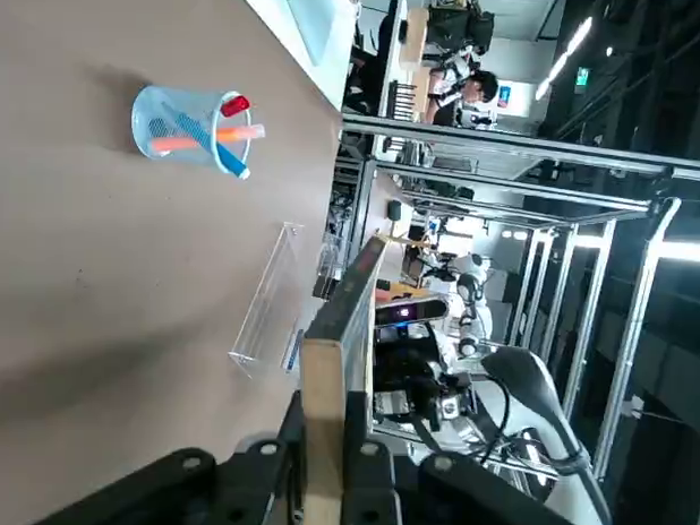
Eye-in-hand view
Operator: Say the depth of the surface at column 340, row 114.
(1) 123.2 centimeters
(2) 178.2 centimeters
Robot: 1
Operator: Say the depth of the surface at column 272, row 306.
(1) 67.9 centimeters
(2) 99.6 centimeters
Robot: 2
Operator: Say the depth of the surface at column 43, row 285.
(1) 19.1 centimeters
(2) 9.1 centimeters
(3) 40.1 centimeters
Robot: 3
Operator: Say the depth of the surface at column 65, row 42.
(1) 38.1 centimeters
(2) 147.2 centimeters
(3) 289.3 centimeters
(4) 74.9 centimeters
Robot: 1
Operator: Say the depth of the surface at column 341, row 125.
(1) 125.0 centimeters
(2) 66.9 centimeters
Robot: 1
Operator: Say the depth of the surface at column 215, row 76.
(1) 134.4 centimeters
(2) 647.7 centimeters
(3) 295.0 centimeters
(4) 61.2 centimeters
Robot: 4
